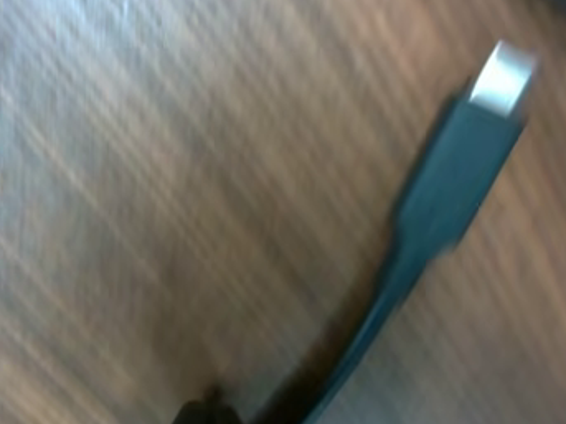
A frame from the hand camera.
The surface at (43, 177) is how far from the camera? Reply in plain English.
I'd estimate 3.4 inches.
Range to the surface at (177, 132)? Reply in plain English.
The surface at (177, 132) sits about 3.5 inches away.
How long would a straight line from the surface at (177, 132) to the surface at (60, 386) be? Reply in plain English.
Approximately 2.0 inches.
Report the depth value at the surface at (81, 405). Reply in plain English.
The camera is 3.8 inches from the surface at (81, 405).
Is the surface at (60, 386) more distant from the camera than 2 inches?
Yes.
